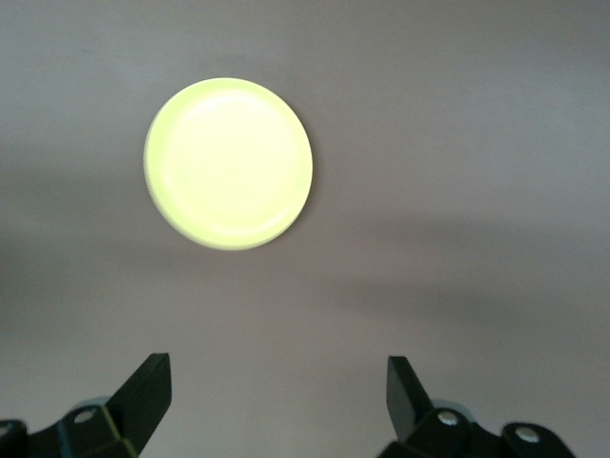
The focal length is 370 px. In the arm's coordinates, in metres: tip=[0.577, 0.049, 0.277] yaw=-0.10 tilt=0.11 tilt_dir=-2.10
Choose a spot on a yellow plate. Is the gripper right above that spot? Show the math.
Yellow plate: pixel (227, 152)
Going straight down, the gripper lands at: (306, 230)
Offset right in the picture: about -0.088 m
Offset up in the picture: about 0.092 m
Picture right, in the arm's axes = (cos(yaw), sin(yaw)) = (cos(-0.10), sin(-0.10)) = (0.995, -0.100)
Picture up, in the arm's axes = (-sin(yaw), cos(yaw)) = (0.100, 0.995)
Move = offset right * picture right + offset up * picture up = -0.088 * (0.995, -0.100) + 0.092 * (0.100, 0.995) = (-0.078, 0.100) m
New position = tip + move = (0.577, 0.049) + (-0.078, 0.100) = (0.499, 0.149) m
Length of the move = sqrt((-0.078)^2 + 0.100^2) = 0.127 m
Lined up (within 0.02 m)? 0.127 >= 0.02, so no
